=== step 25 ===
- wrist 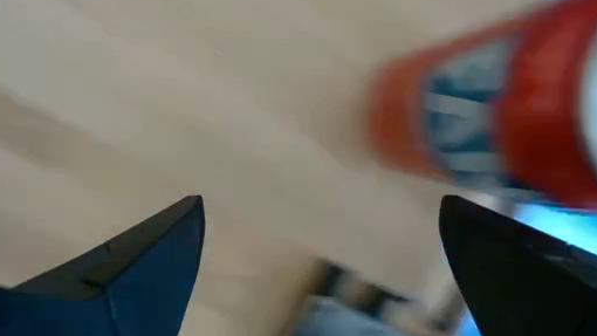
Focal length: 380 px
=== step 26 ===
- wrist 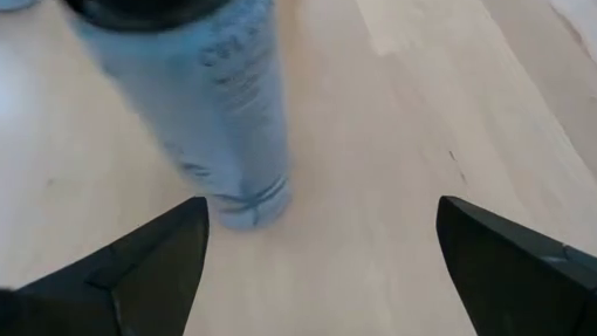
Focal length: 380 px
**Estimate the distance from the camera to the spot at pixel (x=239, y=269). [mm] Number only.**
213

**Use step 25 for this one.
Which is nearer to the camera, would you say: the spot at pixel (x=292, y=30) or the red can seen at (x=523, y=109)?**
red can seen at (x=523, y=109)

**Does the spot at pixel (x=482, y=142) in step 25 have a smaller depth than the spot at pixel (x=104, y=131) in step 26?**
Yes.

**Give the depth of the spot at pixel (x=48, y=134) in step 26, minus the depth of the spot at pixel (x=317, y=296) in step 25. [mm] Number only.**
-103

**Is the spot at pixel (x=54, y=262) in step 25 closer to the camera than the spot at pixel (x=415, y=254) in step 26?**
No.

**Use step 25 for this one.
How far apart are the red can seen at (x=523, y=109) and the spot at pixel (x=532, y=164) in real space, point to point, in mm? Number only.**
15

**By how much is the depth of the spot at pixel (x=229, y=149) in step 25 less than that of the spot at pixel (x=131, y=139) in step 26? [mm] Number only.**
62

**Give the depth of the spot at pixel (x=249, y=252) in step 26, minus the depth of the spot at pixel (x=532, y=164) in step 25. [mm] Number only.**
116

